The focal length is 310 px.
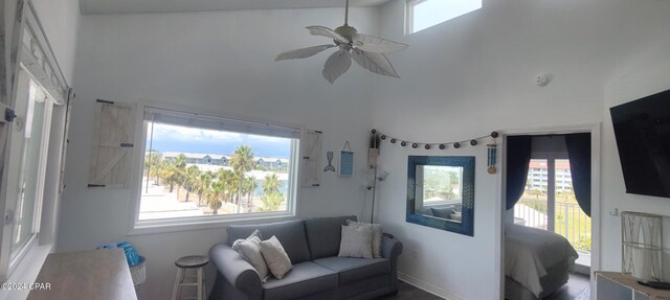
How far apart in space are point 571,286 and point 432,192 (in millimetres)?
2287

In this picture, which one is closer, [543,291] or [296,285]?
[296,285]

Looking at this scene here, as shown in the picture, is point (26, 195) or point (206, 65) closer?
point (26, 195)

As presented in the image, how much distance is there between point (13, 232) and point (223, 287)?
1901mm

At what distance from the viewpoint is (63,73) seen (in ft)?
6.88

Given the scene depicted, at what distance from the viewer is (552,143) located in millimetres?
5246

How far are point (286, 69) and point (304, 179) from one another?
147 cm

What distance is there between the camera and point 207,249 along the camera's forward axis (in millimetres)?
3354

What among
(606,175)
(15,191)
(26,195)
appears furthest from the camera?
(606,175)

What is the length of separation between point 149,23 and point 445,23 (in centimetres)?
351

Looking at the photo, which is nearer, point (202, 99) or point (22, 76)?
point (22, 76)

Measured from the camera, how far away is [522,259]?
138 inches

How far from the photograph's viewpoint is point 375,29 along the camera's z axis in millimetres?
5016

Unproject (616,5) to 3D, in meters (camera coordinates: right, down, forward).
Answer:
(2.54, -1.31, 2.79)

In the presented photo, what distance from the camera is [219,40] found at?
11.4ft

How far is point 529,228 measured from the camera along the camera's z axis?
441 cm

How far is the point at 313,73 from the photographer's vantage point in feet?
14.0

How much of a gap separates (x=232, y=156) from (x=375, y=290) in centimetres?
231

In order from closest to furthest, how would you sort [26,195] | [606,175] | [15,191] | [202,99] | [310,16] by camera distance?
[15,191] < [26,195] < [606,175] < [202,99] < [310,16]

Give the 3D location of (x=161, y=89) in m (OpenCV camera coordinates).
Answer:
(-1.73, -0.61, 3.08)

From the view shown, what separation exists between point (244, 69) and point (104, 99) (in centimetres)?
142

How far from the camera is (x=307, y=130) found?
13.8 feet

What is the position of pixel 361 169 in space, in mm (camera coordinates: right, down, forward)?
(418, 312, 4836)
